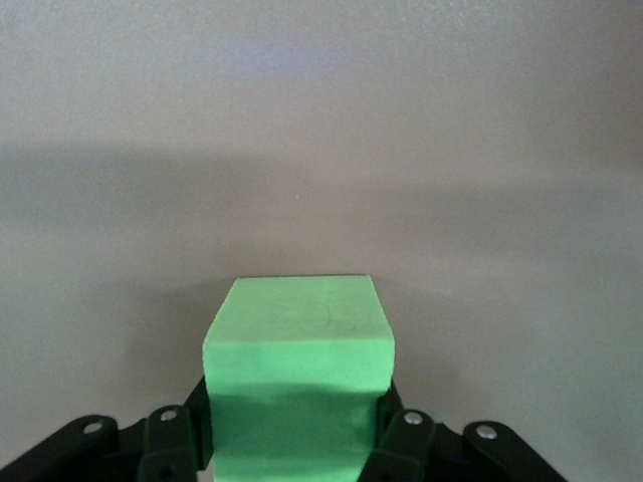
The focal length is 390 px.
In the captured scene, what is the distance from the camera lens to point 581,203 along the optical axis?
16.4 centimetres

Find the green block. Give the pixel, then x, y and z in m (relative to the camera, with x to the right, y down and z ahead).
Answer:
(298, 377), at (-0.008, 0.041, 0.120)

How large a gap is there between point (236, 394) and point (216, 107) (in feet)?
0.337

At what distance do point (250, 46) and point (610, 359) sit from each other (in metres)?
0.222

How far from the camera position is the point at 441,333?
0.187 metres

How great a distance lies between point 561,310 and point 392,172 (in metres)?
0.108

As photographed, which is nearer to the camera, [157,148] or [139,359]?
[157,148]

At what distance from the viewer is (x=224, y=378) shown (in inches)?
4.69

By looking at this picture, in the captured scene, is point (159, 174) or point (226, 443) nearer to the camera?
point (226, 443)

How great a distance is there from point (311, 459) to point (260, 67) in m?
0.138

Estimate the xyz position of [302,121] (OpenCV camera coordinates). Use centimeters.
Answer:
(-0.8, -4.8, 14.9)

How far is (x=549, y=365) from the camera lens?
7.69 inches

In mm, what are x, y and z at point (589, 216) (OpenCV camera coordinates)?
(114, -12, 166)

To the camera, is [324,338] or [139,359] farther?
[139,359]

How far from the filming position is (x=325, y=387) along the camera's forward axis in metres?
0.121

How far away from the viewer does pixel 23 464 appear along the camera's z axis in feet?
0.299

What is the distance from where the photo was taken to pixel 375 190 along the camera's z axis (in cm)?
16.0

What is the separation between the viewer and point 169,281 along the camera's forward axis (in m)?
0.174
